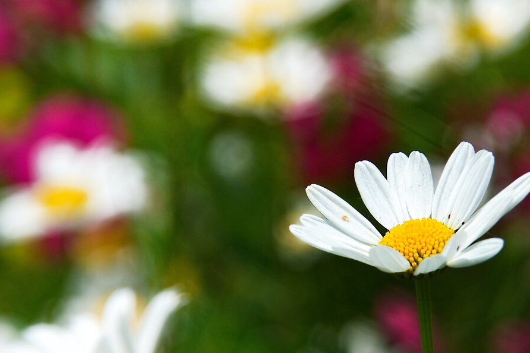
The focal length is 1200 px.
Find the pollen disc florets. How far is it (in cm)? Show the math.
Location: (417, 239)
Opposite edges: (378, 243), (454, 232)
Apparent size = √((454 - 378)² + (243 - 232)²) = 77 px
Real size ≈ 1.4 cm
Distance = focal length · real size / apparent size = 1200 · 1.4 / 77 = 21.8 cm
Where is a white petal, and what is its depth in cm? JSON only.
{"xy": [120, 324], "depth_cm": 26.6}
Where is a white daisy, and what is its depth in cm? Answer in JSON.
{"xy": [415, 214], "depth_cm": 22.5}
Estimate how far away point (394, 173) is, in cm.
22.5
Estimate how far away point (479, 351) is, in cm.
39.7
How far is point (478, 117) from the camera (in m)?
0.39
